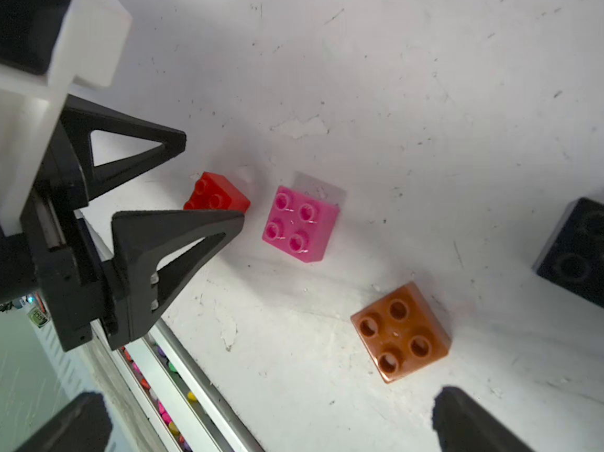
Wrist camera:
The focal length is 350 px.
Does the pink brick at (301, 218) lie left or right of the jaws? right
For this frame, decide whether the end effector is aligned with the orange-brown brick at (403, 334) to within 1 in. True or false? false
What forward distance along the tool axis separates the fingertips from the orange-brown brick at (403, 334), in inches? Just the number. 2.2
how much further does the gripper need to advance to be level with the pink brick at (301, 218)
[inches] Just the number. 4.0
